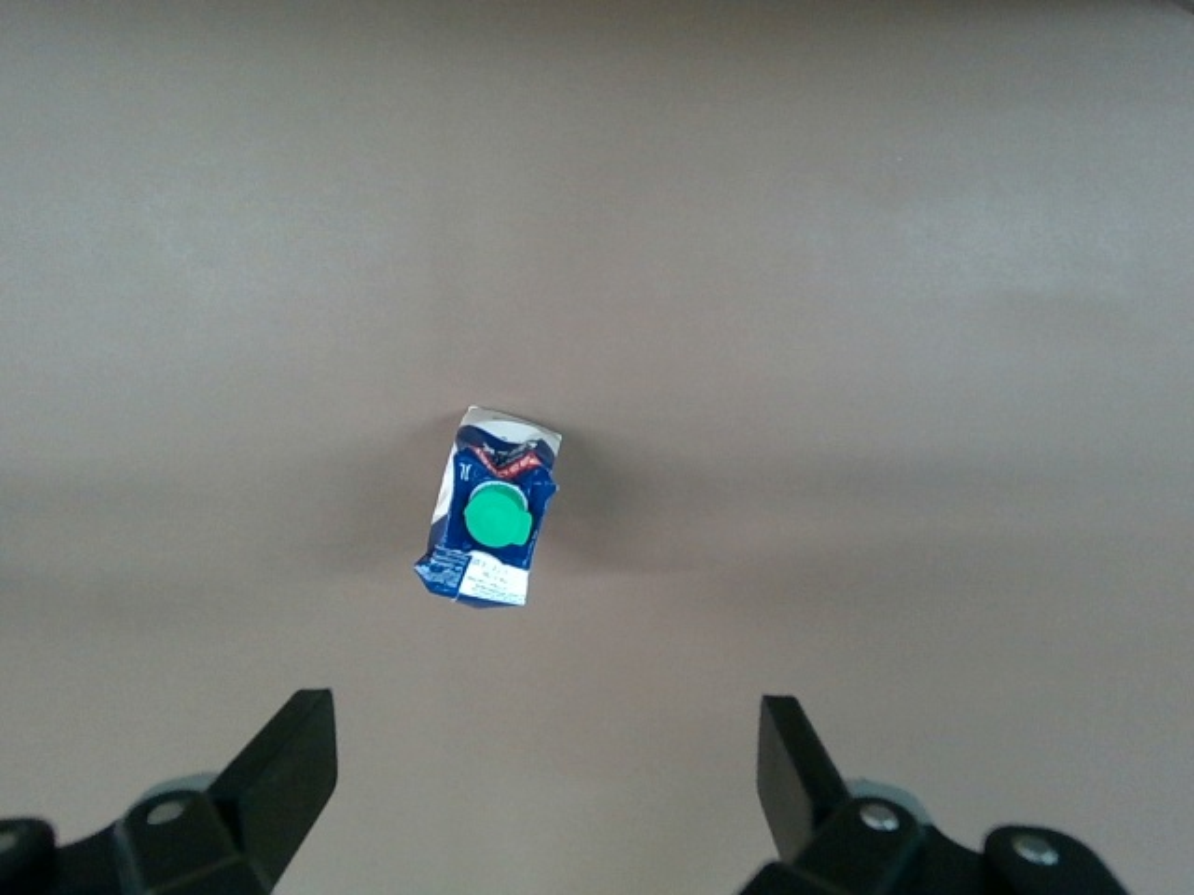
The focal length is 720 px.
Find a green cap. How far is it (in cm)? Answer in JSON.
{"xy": [495, 513], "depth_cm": 37.2}
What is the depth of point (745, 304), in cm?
55.7
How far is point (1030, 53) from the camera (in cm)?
53.8
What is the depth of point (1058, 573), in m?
0.61
